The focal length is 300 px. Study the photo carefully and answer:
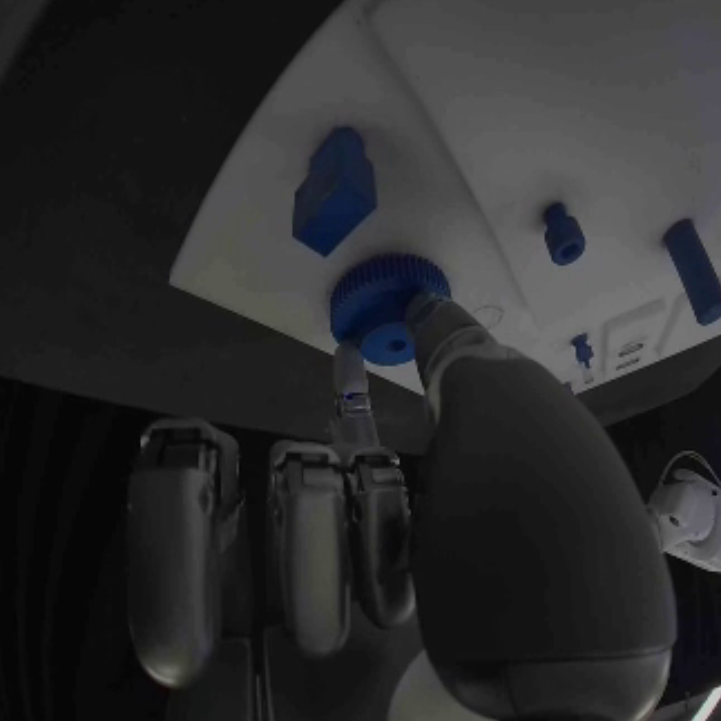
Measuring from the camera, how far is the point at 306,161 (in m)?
0.091

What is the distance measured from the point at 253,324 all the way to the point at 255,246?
2.26 inches

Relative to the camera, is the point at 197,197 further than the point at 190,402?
No

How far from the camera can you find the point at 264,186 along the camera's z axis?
96mm

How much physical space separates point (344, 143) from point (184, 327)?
0.129m

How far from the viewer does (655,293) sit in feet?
0.468

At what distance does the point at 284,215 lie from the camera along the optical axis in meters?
0.106

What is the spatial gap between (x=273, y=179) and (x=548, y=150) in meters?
0.086

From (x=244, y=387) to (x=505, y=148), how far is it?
0.685ft

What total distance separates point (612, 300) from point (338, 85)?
19.2 cm

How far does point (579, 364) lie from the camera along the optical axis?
23.8 cm

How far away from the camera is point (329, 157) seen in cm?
7.9

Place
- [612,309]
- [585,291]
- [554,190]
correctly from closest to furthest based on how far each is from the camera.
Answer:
[554,190] < [585,291] < [612,309]

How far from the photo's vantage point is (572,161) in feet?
0.235

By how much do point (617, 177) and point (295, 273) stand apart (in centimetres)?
12.9

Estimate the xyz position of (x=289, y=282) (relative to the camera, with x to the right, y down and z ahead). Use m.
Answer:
(-0.032, -0.028, 0.135)

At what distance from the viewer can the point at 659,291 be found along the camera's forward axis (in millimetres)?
140

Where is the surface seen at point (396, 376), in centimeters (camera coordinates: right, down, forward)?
(2.7, 0.9, 22.4)

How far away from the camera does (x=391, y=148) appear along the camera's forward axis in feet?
0.290

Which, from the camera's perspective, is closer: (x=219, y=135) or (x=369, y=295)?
(x=219, y=135)

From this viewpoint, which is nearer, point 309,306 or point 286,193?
point 286,193

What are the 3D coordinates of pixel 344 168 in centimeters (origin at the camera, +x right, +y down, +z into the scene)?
(-0.5, -3.9, 7.1)

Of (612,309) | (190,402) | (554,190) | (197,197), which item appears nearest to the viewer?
(554,190)
